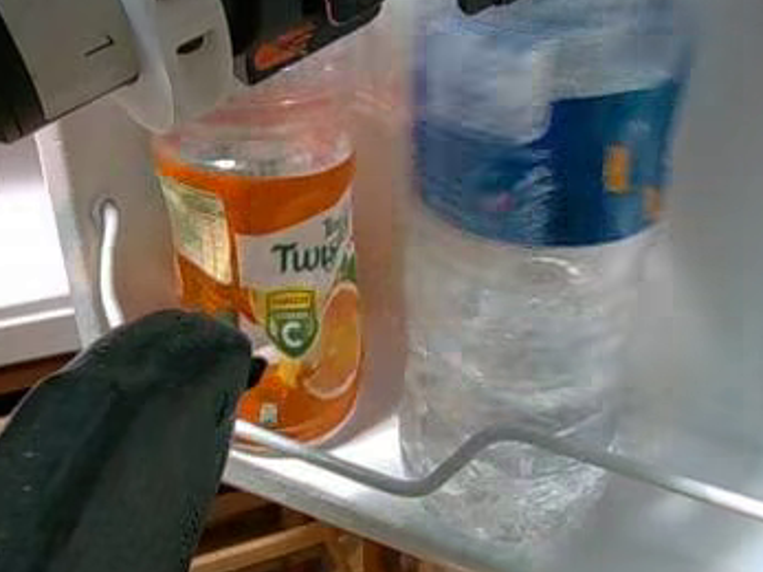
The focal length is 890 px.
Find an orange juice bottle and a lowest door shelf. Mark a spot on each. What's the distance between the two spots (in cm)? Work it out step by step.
Orange juice bottle: at (269, 273), depth ≈ 24.1 cm
Lowest door shelf: at (684, 559), depth ≈ 23.4 cm
Difference in the image plane ≈ 13.4 cm
Depth difference = 24.1 - 23.4 = 0.7 cm
Distance = √(difference in the image plane² + depth difference²) = √(13.4² + 0.7²) = 13.4 cm
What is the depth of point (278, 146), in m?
0.226
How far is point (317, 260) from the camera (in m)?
0.245
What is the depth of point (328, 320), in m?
0.256
